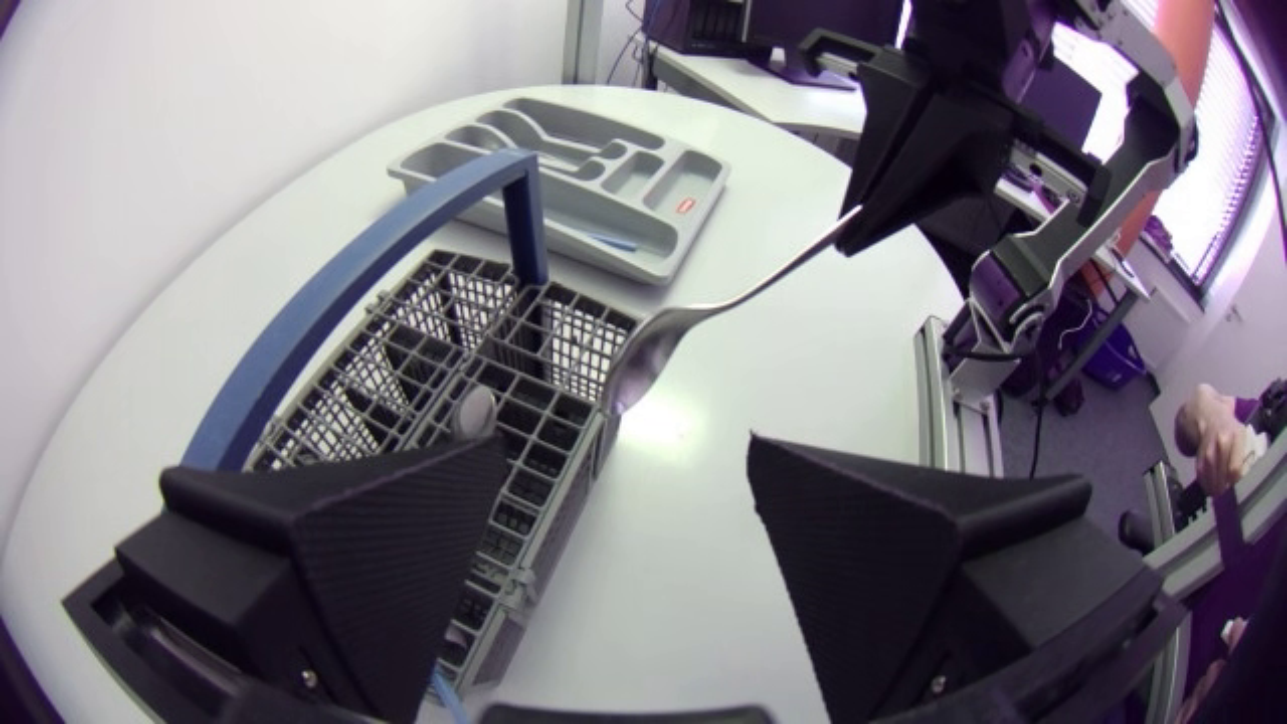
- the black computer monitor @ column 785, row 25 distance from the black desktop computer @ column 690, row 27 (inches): 10.8
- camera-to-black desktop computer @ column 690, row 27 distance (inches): 43.2
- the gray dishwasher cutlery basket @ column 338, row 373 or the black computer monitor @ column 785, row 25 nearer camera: gray dishwasher cutlery basket
